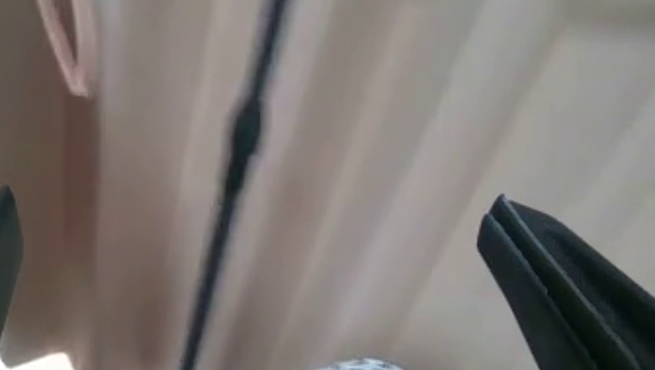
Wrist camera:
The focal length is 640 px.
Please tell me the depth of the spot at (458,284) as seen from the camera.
957 millimetres.
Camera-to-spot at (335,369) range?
848 millimetres.
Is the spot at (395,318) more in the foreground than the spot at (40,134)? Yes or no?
No.
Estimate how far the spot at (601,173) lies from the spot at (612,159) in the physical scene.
21 millimetres.
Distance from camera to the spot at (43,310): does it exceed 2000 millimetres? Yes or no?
No.
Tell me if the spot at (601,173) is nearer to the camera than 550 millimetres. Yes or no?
No.
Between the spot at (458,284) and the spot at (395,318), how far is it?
114 millimetres.
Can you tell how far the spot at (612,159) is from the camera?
826 millimetres.
